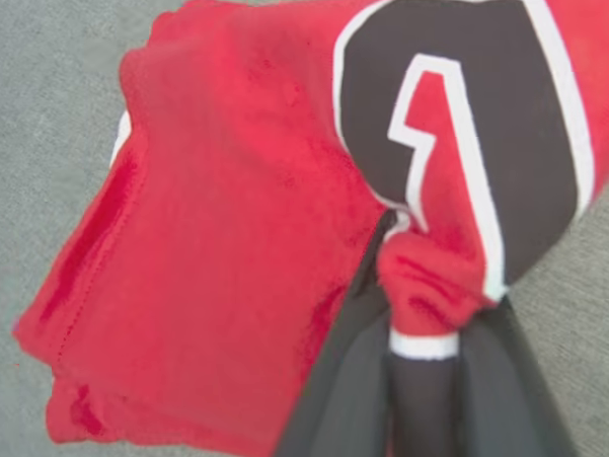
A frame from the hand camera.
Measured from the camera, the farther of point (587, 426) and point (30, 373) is point (30, 373).
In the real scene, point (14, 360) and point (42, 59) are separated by 15.9 centimetres, point to point.
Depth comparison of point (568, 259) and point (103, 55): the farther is point (103, 55).
